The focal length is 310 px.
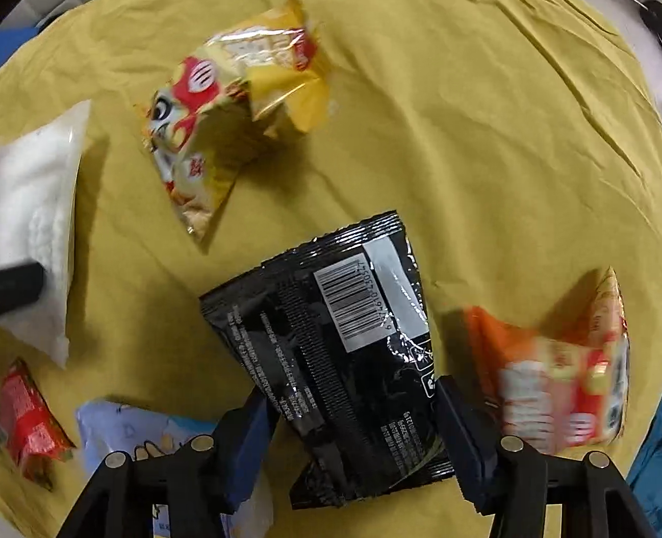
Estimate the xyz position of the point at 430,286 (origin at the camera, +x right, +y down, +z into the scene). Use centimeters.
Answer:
(5.0, 0.8, 15.5)

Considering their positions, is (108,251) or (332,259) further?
(108,251)

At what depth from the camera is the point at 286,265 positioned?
8.9cm

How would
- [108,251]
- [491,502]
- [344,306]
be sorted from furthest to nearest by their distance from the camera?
1. [108,251]
2. [344,306]
3. [491,502]

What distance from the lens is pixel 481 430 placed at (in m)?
0.07

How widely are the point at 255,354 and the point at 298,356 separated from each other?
0.50 inches

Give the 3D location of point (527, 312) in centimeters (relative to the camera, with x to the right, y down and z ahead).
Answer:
(11.1, 2.3, 15.4)

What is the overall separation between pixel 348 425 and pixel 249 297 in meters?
0.05

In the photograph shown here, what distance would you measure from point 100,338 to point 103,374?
2.3 cm

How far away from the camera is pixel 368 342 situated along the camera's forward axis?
0.09 m

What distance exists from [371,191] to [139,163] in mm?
133

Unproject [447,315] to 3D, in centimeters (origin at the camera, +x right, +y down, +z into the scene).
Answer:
(6.0, 2.4, 15.5)

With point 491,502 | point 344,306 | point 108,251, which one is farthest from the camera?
point 108,251

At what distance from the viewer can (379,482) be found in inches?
3.51

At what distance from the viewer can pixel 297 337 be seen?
8.9 cm

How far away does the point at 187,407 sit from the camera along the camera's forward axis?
0.15 meters

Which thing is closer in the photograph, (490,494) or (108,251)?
(490,494)

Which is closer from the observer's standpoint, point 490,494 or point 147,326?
point 490,494

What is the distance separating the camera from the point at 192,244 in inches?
6.00

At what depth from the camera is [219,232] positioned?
0.15m

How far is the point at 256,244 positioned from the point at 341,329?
8.0 cm

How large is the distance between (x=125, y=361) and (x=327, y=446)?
0.14 metres

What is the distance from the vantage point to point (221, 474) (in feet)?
0.20
